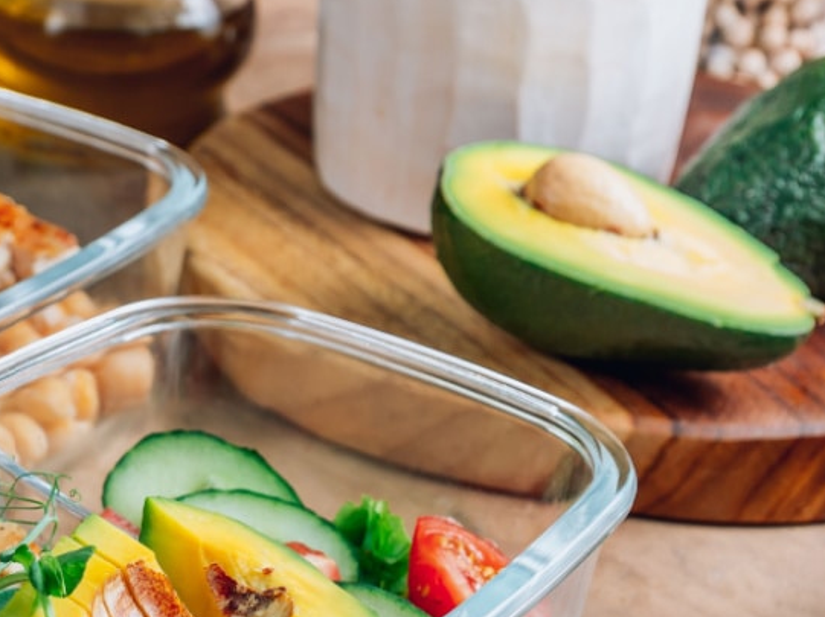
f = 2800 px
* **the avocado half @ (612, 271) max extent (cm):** 9.7
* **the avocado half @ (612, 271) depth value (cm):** 68.1
